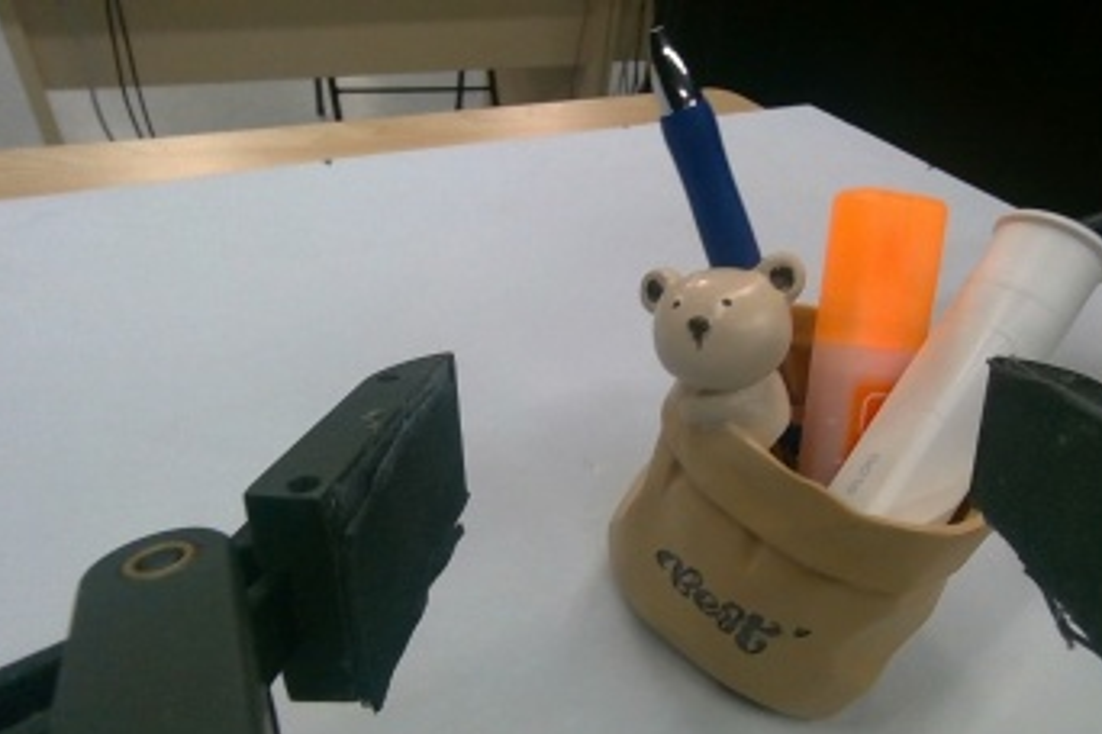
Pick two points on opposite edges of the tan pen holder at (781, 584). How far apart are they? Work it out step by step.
Physical size ≈ 7.7 cm
Opposite edges: (615, 522), (920, 627)
Size in the image = √((920 − 615)² + (627 − 522)²) = 323 px
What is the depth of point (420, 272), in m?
0.305
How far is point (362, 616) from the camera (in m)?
0.069
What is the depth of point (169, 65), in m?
1.230
